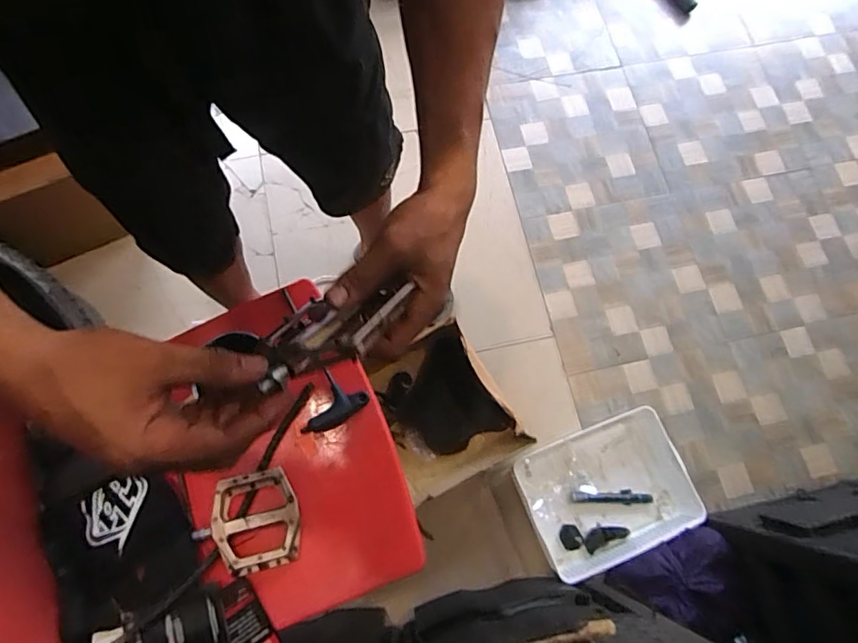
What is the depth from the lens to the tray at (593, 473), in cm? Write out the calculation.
Edge pixels: (533, 528), (681, 458)
Actual size across the view ~ 34.1 cm
Apparent size = sqrt((681 - 533)**2 + (528 - 458)**2) = 164 px
Focal length ~ 520 px
Distance from the camera = focal length * actual size / apparent size = 520 * 34.1 / 164 = 108.1 cm
